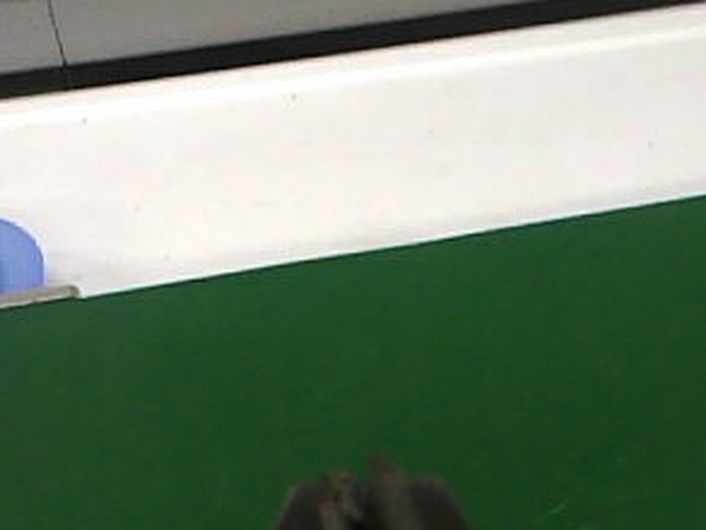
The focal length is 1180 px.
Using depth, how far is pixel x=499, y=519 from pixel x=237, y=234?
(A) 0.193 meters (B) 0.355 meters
A
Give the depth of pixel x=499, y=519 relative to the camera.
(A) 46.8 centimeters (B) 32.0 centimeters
B
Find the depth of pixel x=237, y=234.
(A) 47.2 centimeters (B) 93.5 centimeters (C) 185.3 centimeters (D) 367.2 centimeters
A
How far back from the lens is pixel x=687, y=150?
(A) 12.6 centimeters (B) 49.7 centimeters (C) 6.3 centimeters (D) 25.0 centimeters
B
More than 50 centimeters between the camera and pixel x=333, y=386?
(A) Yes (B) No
B
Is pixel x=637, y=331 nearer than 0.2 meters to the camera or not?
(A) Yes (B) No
B
